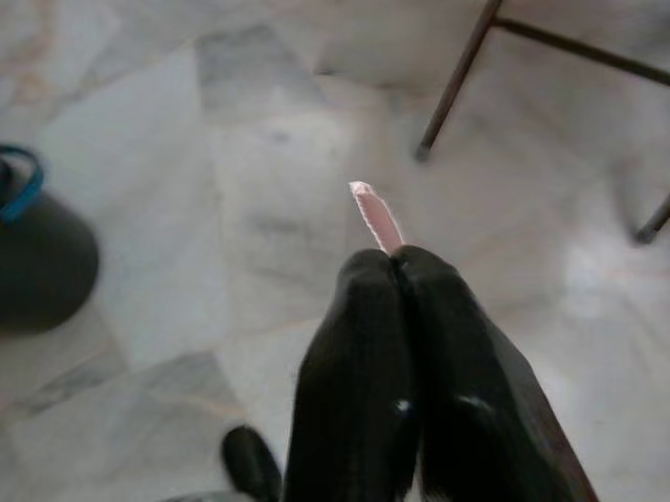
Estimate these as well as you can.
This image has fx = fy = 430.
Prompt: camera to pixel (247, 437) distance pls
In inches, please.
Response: 25.5

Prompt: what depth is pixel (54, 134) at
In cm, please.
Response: 80.2

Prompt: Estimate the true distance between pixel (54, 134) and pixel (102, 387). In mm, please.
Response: 483

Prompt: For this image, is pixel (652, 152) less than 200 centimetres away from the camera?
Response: Yep.

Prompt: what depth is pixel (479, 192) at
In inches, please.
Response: 31.9

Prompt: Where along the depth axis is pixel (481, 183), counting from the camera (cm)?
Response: 81.4

